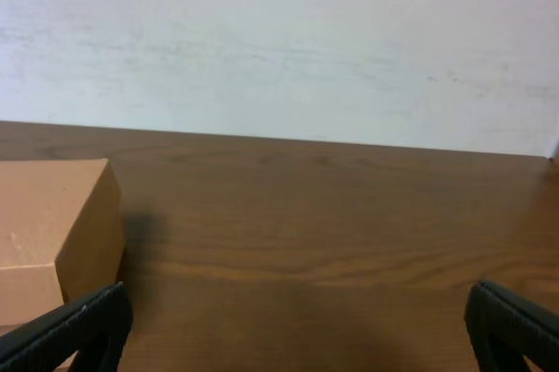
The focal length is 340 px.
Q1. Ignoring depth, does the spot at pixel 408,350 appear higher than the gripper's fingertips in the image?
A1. no

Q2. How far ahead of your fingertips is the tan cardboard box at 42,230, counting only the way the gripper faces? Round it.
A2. approximately 10 centimetres

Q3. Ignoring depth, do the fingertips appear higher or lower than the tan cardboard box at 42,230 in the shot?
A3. lower

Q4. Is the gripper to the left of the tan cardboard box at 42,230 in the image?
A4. no

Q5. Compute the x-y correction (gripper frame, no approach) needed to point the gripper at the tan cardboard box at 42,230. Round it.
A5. left: 15 centimetres and down: 4 centimetres

